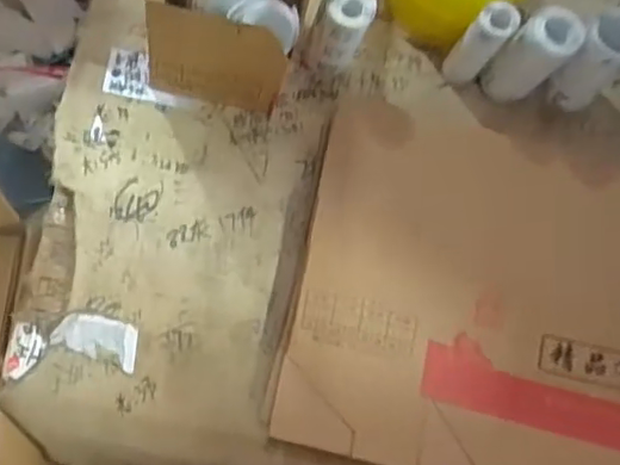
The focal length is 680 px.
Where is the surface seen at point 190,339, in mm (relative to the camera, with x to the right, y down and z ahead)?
(-114, 101, 634)

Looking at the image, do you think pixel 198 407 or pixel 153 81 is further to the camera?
pixel 153 81

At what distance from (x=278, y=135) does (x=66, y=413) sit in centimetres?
34.3

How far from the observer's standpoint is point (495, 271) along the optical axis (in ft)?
2.31

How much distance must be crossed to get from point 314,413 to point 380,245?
0.550ft

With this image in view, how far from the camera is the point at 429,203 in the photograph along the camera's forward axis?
70.3 centimetres

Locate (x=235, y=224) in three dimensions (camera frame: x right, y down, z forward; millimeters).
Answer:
(-75, -7, 667)

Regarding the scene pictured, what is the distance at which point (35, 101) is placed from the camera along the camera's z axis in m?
0.92

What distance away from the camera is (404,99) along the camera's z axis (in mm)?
740

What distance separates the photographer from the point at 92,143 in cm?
65.4

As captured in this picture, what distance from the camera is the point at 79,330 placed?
60.3cm

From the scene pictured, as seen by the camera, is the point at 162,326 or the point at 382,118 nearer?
the point at 162,326

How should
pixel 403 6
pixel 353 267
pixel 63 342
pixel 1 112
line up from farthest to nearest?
pixel 1 112
pixel 403 6
pixel 353 267
pixel 63 342

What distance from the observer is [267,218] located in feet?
2.22

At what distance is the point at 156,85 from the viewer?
0.69m

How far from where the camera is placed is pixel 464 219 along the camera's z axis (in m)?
0.71

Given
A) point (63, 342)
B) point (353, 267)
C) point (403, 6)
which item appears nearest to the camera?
point (63, 342)

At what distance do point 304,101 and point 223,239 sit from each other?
0.17 meters

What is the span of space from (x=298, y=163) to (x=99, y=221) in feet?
0.68

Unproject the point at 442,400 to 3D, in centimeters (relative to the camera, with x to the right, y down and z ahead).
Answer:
(11.5, 15.3, 65.9)

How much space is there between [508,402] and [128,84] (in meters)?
0.47

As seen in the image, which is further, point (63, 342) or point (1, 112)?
point (1, 112)

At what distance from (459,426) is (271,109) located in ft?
1.14
